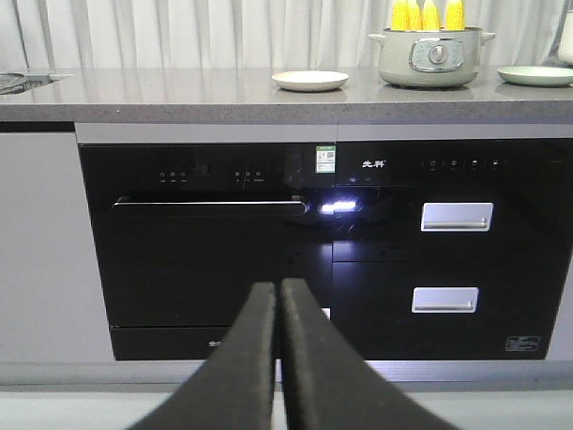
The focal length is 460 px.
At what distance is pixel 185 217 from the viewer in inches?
43.35

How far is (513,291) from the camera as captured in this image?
1.21m

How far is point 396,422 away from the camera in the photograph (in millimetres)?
62

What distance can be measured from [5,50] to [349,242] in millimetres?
1317

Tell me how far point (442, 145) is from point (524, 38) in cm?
77.6

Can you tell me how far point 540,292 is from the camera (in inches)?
47.78

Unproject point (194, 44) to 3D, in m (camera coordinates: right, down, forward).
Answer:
(-0.309, -0.571, 1.531)

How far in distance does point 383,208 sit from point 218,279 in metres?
0.45

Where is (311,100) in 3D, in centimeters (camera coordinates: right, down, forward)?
(5.6, -25.2, 101.8)

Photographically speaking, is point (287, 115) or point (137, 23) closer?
point (287, 115)

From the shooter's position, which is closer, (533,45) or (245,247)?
(245,247)

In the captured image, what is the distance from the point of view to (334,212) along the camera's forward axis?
1112mm

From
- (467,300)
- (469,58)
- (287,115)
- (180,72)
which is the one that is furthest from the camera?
(180,72)

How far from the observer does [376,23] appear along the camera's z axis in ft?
4.99

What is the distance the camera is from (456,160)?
106.2 cm

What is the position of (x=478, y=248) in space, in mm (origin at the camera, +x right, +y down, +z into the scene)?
(470, 81, 1159)

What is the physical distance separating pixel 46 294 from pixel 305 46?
108.3cm

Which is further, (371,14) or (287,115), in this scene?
(371,14)

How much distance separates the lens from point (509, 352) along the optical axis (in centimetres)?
128.1

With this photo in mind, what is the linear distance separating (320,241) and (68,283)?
0.64 meters

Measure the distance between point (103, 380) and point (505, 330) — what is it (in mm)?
1099

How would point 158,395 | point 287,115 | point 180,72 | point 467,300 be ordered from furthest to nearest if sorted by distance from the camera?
point 180,72, point 158,395, point 467,300, point 287,115

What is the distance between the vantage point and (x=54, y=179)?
1.06 metres
